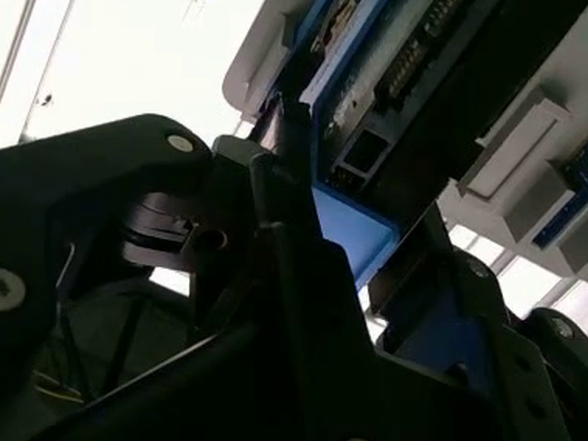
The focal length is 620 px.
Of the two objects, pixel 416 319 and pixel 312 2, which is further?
pixel 312 2

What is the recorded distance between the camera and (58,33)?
0.265 m

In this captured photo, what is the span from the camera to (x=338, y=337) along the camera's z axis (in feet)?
0.260

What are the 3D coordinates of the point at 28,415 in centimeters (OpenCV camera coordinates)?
(-2.8, 2.1, 6.6)

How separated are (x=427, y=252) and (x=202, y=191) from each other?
5.0 centimetres

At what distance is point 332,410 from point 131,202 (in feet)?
0.155

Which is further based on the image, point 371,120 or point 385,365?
point 371,120

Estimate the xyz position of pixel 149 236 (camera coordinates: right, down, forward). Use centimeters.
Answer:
(-2.5, 0.3, 10.7)

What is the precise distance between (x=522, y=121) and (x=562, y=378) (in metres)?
0.179

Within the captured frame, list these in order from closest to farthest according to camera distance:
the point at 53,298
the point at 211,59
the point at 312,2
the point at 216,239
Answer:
the point at 53,298 < the point at 216,239 < the point at 312,2 < the point at 211,59

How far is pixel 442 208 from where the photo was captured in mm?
298

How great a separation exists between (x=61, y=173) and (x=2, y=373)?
33mm

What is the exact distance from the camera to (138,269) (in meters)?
0.109

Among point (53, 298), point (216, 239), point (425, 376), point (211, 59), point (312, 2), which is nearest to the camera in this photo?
point (53, 298)

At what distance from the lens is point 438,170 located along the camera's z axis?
11.8 cm

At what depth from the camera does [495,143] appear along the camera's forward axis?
27.5 cm

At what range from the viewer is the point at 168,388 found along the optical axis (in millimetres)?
71

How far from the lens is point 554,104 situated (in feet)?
0.843

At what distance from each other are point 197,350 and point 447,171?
0.062 metres

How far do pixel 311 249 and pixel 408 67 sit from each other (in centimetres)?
4.4

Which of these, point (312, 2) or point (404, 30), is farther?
point (312, 2)

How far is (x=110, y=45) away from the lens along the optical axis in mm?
267

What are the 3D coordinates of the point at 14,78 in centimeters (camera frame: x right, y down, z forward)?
(-12.6, -6.4, 27.7)
